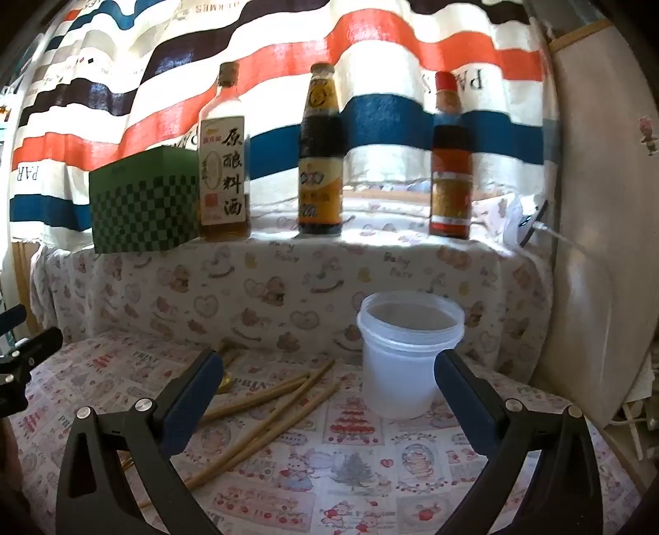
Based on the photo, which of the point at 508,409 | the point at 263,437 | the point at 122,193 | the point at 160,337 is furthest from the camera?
the point at 160,337

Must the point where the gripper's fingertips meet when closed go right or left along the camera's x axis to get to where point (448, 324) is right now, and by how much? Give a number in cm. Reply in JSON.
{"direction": "right", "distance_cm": 11.6}

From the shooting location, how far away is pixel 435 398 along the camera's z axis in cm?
23.4

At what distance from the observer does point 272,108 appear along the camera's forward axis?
0.938ft

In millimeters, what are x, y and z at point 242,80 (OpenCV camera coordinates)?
(-124, -281, 264)

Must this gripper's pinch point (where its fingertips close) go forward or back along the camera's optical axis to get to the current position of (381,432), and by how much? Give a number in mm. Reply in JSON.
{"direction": "forward", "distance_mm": 67}

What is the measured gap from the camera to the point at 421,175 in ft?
0.95

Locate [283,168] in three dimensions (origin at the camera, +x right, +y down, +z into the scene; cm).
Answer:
(-6.4, -15.1, 32.5)

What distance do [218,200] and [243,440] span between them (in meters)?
0.27

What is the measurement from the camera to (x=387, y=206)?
0.39 metres

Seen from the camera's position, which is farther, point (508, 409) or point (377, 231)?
point (377, 231)

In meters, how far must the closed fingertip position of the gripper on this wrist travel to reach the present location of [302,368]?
0.18

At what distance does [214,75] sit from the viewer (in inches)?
11.36

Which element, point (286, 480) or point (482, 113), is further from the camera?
point (482, 113)

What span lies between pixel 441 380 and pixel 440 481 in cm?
13.1

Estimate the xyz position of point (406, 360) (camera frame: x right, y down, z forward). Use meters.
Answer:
(0.060, 0.065, 0.185)

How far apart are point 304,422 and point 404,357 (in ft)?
0.37

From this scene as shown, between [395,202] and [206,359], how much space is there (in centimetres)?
37.9

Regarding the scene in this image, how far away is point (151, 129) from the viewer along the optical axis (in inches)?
11.76

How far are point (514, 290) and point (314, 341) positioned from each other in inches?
11.12

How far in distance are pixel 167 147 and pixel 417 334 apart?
1.092 feet

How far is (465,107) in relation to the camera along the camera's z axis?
0.853 feet

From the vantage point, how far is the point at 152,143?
320 millimetres

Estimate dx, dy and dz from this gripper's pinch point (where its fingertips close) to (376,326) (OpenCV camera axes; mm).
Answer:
(36, 2, 66)

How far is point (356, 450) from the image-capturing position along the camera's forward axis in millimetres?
177

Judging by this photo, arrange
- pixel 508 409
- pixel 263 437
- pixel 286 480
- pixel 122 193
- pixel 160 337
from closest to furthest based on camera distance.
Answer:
1. pixel 508 409
2. pixel 286 480
3. pixel 263 437
4. pixel 122 193
5. pixel 160 337
